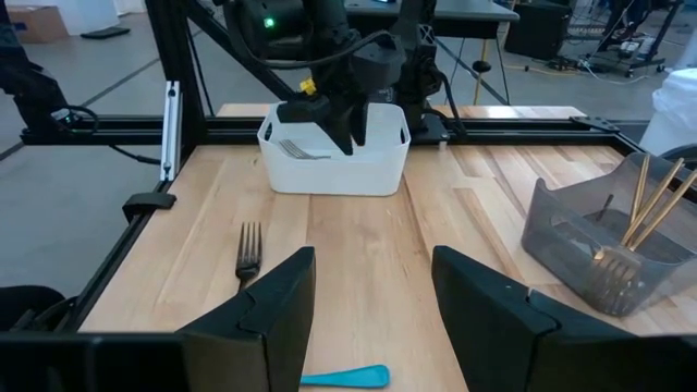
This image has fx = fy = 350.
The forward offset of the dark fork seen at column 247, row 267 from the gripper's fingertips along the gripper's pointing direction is 22.1 cm.
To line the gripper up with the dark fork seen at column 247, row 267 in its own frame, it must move 14.0 cm down.
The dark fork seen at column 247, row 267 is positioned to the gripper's left.
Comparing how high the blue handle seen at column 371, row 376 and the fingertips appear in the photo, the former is lower.
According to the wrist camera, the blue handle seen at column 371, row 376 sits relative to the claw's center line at 17.4 cm down.
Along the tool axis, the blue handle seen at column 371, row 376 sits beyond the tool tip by 11.5 cm.
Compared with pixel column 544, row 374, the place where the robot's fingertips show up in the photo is higher.
